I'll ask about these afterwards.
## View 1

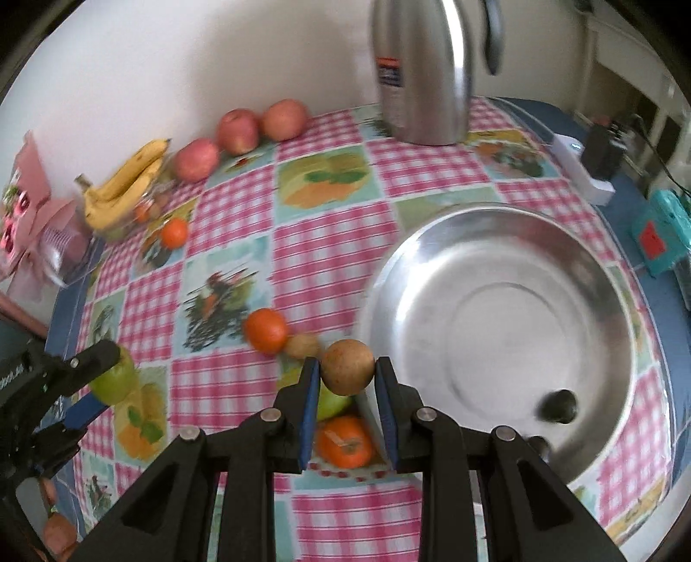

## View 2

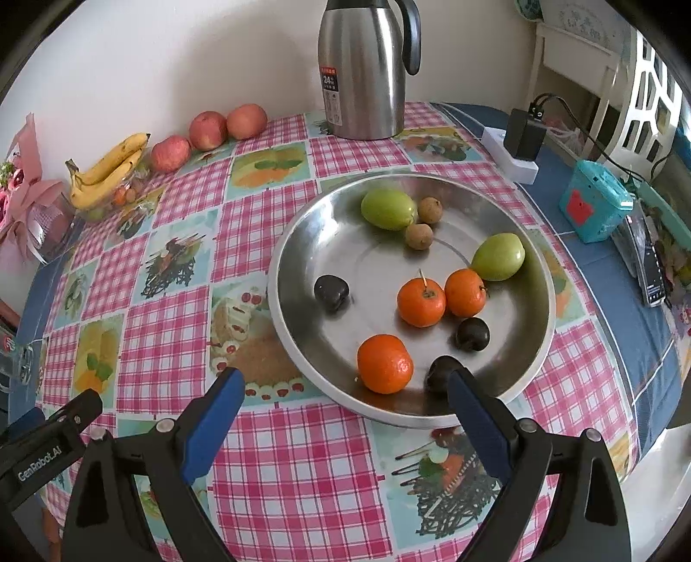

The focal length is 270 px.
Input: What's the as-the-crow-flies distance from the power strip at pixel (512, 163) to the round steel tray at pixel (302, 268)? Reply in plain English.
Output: The round steel tray at pixel (302, 268) lies at a distance from the power strip at pixel (512, 163) of about 29.7 centimeters.
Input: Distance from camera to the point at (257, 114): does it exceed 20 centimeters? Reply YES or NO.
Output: YES.
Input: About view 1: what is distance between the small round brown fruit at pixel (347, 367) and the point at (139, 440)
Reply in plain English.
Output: The estimated distance from the point at (139, 440) to the small round brown fruit at pixel (347, 367) is 26.2 centimeters.
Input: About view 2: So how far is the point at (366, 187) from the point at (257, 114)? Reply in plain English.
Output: Straight-line distance, the point at (366, 187) to the point at (257, 114): 28.2 centimeters.
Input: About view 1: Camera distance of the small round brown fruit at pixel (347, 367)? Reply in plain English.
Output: The depth of the small round brown fruit at pixel (347, 367) is 11.4 centimeters.
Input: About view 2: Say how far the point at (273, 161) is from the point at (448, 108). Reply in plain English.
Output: A straight line from the point at (273, 161) to the point at (448, 108) would be 35.8 centimeters long.
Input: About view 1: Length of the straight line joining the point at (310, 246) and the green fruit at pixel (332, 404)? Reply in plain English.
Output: The segment joining the point at (310, 246) and the green fruit at pixel (332, 404) has a length of 14.8 centimeters.
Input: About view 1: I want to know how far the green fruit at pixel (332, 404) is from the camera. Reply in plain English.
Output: The green fruit at pixel (332, 404) appears at a camera distance of 15.1 centimeters.
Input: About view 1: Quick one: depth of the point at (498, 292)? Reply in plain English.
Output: The camera sees the point at (498, 292) at a depth of 18.9 centimeters.
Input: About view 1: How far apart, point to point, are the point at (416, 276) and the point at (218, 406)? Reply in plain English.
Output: The point at (416, 276) and the point at (218, 406) sit about 19.5 centimeters from each other.
